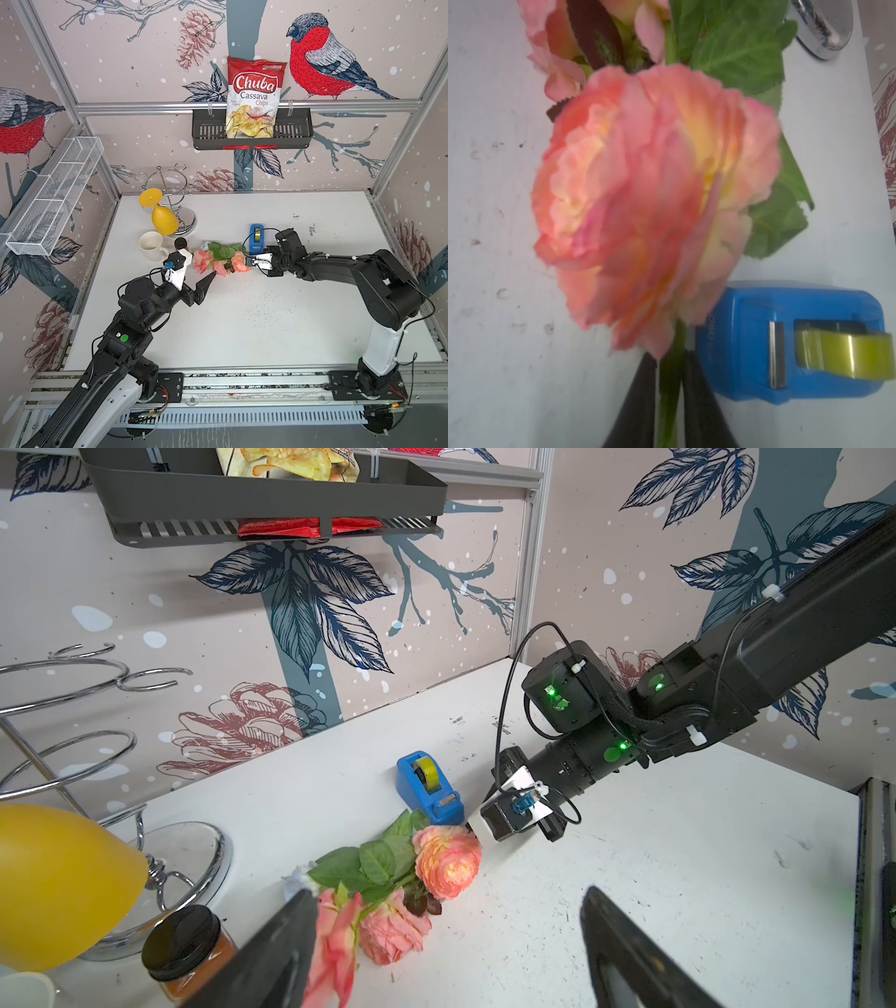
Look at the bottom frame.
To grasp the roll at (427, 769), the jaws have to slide left.
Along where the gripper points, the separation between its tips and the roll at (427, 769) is 0.304 m.
